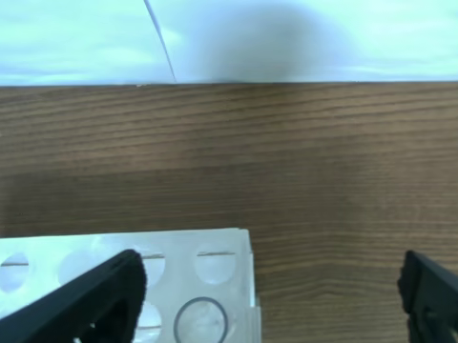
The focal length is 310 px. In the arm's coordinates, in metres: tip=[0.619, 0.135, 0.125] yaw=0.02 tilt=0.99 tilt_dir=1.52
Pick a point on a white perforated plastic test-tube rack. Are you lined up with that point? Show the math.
White perforated plastic test-tube rack: at (199, 309)
Spot straight below the gripper: (266, 284)
Offset right in the picture: about -0.029 m
Offset up in the picture: about -0.014 m
Picture right, in the arm's axes = (cos(yaw), sin(yaw)) = (cos(0.02), sin(0.02)) = (1.000, 0.020)
Picture up, in the arm's axes = (-sin(yaw), cos(yaw)) = (-0.020, 1.000)
Move = offset right * picture right + offset up * picture up = -0.029 * (1.000, 0.020) + (-0.014) * (-0.020, 1.000) = (-0.029, -0.015) m
Goal = tip + move = (0.619, 0.135) + (-0.029, -0.015) = (0.590, 0.120) m
Length of the move = sqrt((-0.029)^2 + (-0.015)^2) = 0.033 m
Lined up (within 0.02 m)? 0.033 >= 0.02, so no
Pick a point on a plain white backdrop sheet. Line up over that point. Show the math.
Plain white backdrop sheet: at (64, 42)
Spot straight below the gripper: (266, 284)
Offset right in the picture: about -0.157 m
Offset up in the picture: about 0.164 m
Picture right, in the arm's axes = (cos(yaw), sin(yaw)) = (cos(0.02), sin(0.02)) = (1.000, 0.020)
Picture up, in the arm's axes = (-sin(yaw), cos(yaw)) = (-0.020, 1.000)
Move = offset right * picture right + offset up * picture up = -0.157 * (1.000, 0.020) + 0.164 * (-0.020, 1.000) = (-0.160, 0.161) m
Goal = tip + move = (0.619, 0.135) + (-0.160, 0.161) = (0.459, 0.296) m
Length of the move = sqrt((-0.160)^2 + 0.161^2) = 0.227 m
Lined up before the move (within 0.02 m)? 0.227 >= 0.02, so no
